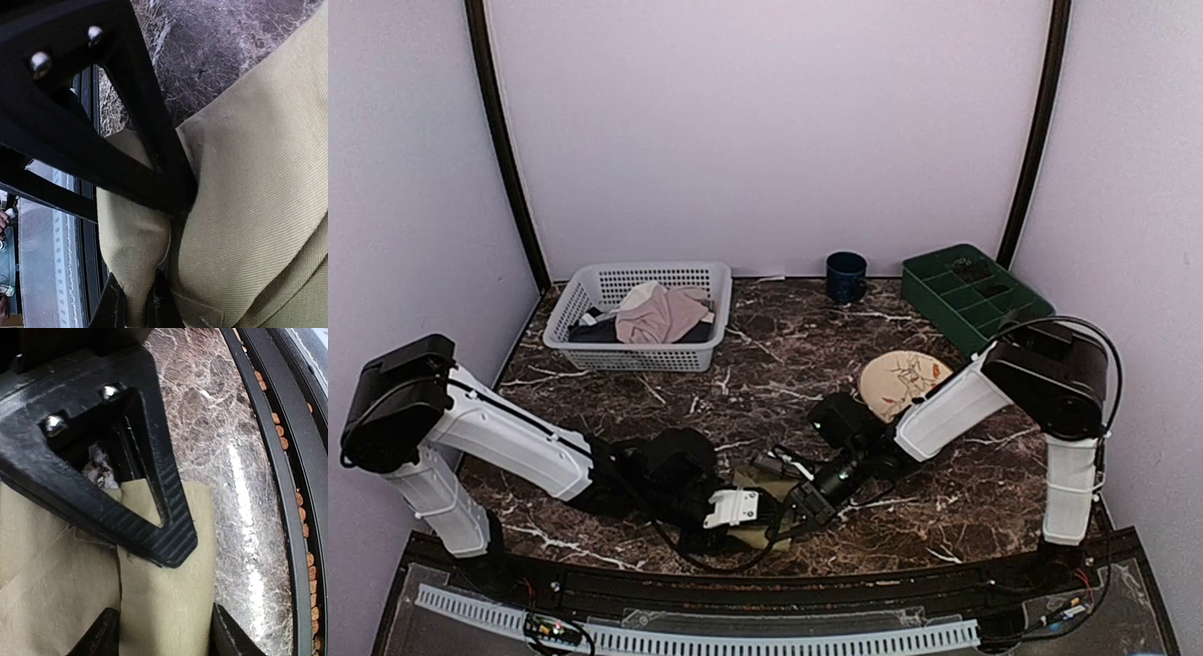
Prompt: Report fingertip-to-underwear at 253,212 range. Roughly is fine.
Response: 6cm

